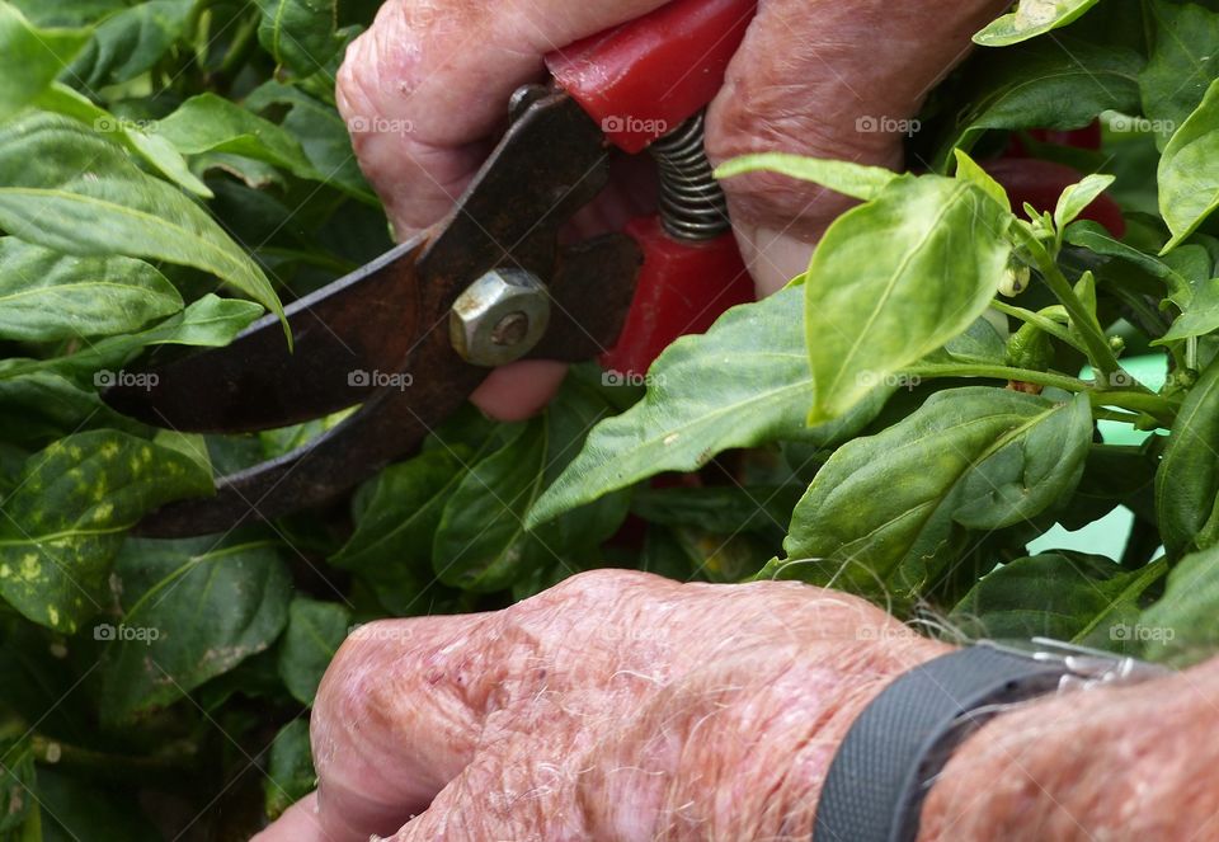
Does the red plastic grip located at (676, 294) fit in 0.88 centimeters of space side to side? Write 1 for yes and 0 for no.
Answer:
0
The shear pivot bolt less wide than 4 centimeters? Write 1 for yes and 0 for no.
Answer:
1
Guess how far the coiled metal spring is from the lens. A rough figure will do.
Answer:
approximately 35 centimeters
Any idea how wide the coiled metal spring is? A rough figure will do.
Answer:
approximately 1 centimeter
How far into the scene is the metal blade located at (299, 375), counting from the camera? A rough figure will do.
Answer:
approximately 34 centimeters
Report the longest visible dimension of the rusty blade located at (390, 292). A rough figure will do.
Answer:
approximately 8 centimeters
